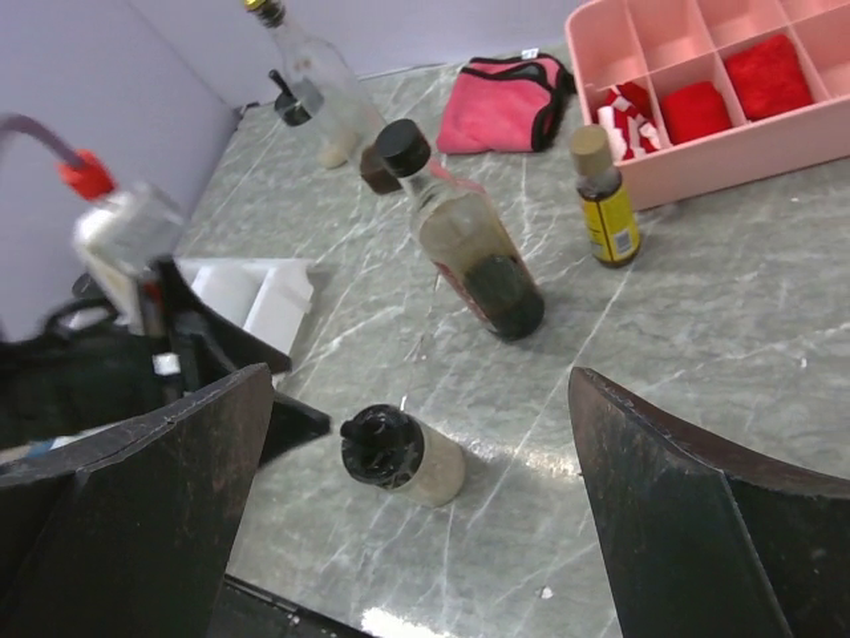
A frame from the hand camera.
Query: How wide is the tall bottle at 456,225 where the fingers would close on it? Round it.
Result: Somewhere near 6cm.
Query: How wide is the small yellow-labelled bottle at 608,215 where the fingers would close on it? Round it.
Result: Somewhere near 3cm.
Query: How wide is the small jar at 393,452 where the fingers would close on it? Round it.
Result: Somewhere near 6cm.
